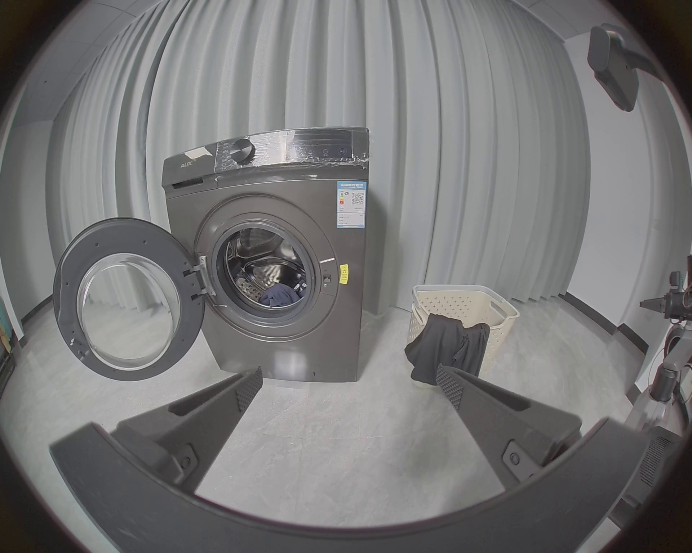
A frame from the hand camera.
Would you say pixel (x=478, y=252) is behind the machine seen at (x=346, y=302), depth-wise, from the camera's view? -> Yes.
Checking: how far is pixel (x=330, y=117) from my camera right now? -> 0.764m.
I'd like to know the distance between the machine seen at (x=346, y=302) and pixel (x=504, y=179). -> 1.237m.
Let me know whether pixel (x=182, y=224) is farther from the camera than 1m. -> No.
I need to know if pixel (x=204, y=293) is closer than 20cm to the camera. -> No.
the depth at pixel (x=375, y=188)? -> 0.903m.
